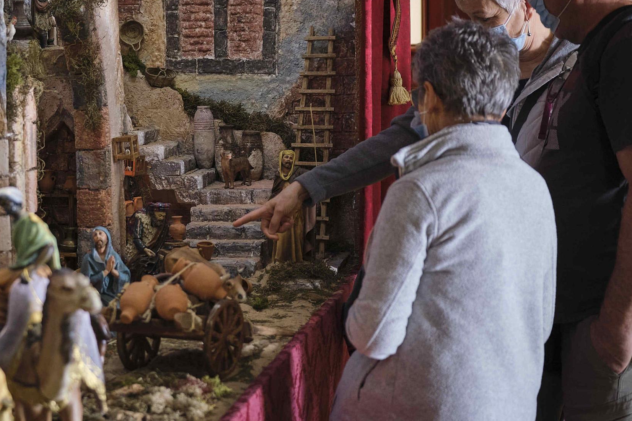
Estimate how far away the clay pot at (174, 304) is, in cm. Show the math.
Endpoints: (172, 284), (172, 320)
Actual size ~ 12.3 cm
Size in pixels = 320 - 284 = 36 px
Focal length ~ 710 px
Distance = focal length * actual size / size in pixels = 710 * 12.3 / 36 = 242.6 cm
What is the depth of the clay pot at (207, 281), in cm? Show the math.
Endpoints: (183, 272), (224, 298)
Actual size ~ 16.9 cm
Size in pixels = sqrt((224 - 183)**2 + (298 - 272)**2) = 49 px
Distance = focal length * actual size / size in pixels = 710 * 16.9 / 49 = 244.9 cm
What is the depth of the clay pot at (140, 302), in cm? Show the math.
Endpoints: (147, 275), (124, 323)
Actual size ~ 17.7 cm
Size in pixels = sqrt((147 - 124)**2 + (323 - 275)**2) = 53 px
Distance = focal length * actual size / size in pixels = 710 * 17.7 / 53 = 237.1 cm
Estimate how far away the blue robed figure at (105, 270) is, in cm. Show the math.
Endpoints: (92, 229), (123, 288)
Actual size ~ 30.5 cm
Size in pixels = sqrt((123 - 92)**2 + (288 - 229)**2) = 67 px
Distance = focal length * actual size / size in pixels = 710 * 30.5 / 67 = 323.2 cm
